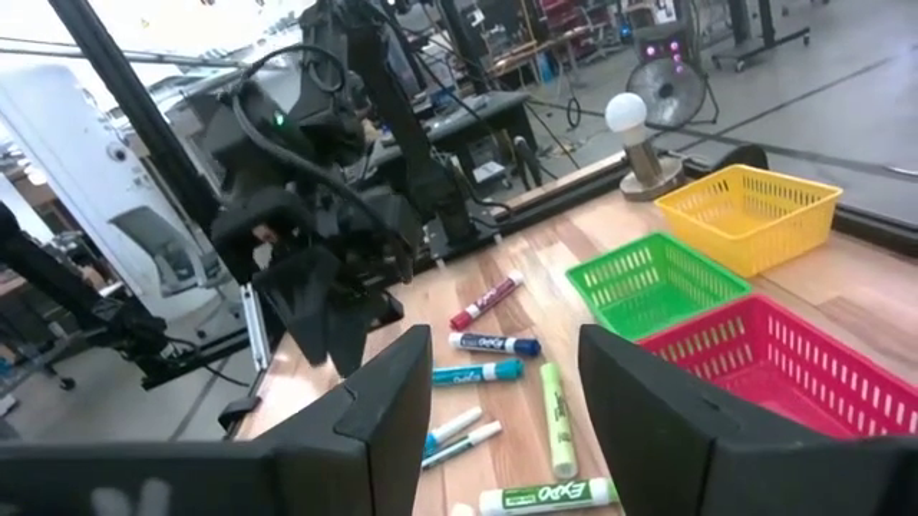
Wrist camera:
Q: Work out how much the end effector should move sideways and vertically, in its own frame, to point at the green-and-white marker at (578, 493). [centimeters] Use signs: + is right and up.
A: [7.0, -20.5]
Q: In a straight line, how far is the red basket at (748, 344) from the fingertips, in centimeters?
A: 33.5
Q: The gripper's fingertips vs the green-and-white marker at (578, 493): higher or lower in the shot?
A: higher
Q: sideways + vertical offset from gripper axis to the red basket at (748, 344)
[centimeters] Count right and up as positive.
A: [21.4, -13.3]
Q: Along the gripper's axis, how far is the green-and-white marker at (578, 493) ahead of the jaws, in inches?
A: 5.7
